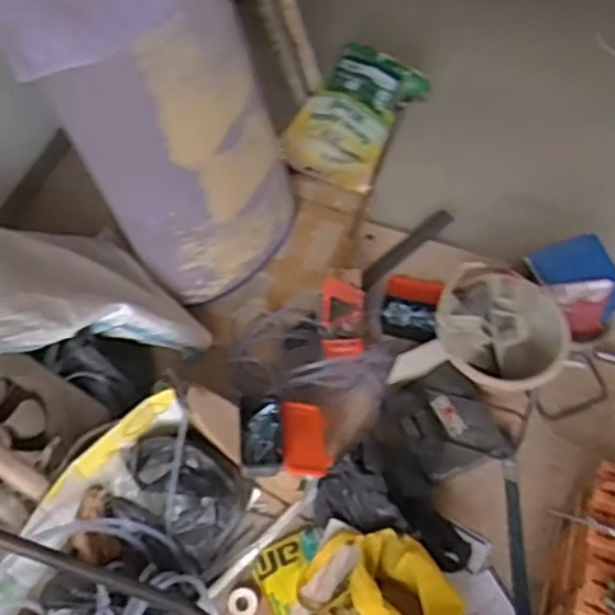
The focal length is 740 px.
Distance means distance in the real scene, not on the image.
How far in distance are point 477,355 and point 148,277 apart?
0.703 meters

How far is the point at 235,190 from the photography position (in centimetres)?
150.8

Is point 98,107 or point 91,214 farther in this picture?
point 91,214

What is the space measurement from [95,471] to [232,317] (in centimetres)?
47.8

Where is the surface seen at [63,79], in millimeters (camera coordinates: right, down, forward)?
(-420, -392, 1261)

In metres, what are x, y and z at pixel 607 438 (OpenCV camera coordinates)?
(0.617, 0.268, 1.554)

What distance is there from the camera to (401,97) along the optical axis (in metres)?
1.852

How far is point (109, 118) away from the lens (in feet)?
4.298

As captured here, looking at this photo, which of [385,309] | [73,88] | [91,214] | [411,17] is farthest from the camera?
[411,17]

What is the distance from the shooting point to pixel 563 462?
4.755ft

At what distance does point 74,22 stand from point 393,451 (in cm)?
89.9

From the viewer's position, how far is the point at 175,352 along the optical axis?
1.571m

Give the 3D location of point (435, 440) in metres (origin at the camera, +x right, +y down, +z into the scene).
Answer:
(0.246, 0.256, 1.445)

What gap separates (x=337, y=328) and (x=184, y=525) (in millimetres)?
485

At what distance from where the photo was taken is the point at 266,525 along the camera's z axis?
142.7cm

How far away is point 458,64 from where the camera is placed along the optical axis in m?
1.941

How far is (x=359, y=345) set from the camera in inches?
59.68

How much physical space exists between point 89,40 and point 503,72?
45.28 inches

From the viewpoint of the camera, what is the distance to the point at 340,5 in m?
2.268

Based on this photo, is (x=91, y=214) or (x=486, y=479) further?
(x=91, y=214)

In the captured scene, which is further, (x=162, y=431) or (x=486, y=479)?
(x=486, y=479)

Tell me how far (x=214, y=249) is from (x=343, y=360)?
1.155 feet

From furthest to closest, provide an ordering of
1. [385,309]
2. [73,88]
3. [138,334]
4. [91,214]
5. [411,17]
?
[411,17] → [91,214] → [385,309] → [138,334] → [73,88]
